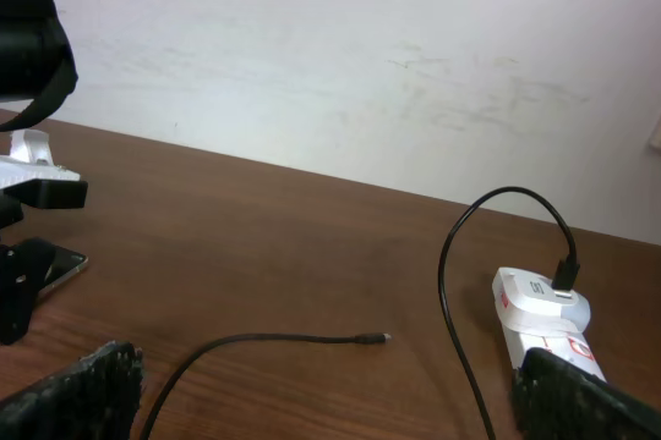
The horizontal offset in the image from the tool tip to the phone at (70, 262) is 24.2 cm left.
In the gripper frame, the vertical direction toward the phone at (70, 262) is down.
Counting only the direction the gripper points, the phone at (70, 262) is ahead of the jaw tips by 24.0 cm.
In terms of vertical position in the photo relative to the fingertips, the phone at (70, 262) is further up.
